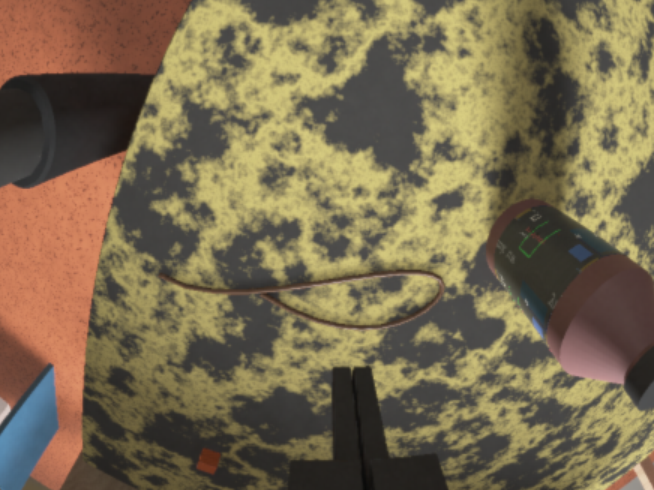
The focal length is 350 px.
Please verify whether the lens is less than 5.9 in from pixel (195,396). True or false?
false
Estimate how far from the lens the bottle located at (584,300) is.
~4.9 in
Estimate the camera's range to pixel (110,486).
~16.0 in
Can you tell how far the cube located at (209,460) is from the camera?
~13.0 in
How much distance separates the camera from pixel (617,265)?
~4.8 in
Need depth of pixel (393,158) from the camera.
~8.1 in
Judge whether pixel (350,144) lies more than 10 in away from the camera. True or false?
false
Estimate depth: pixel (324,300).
~9.8 in
